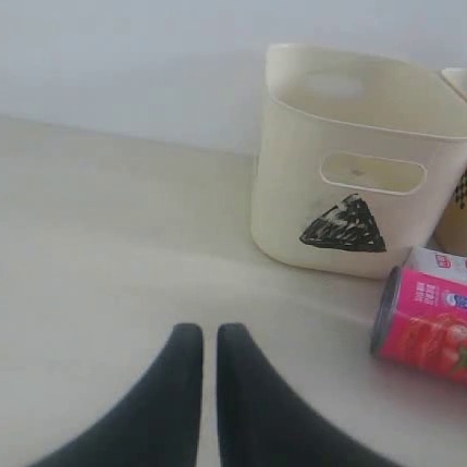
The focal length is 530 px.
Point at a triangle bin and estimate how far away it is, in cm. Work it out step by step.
Location: (305, 185)
Opposite edges: (259, 149), (457, 180)
Size in pixels = sqrt((457 - 259)**2 + (180 - 149)**2) = 200 px
Physical size ~ 15.6 cm
Distance = focal length * physical size / size in pixels = 530 * 15.6 / 200 = 41.3 cm
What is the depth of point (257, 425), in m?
0.07
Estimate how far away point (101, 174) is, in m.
0.58
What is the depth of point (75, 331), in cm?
37.1
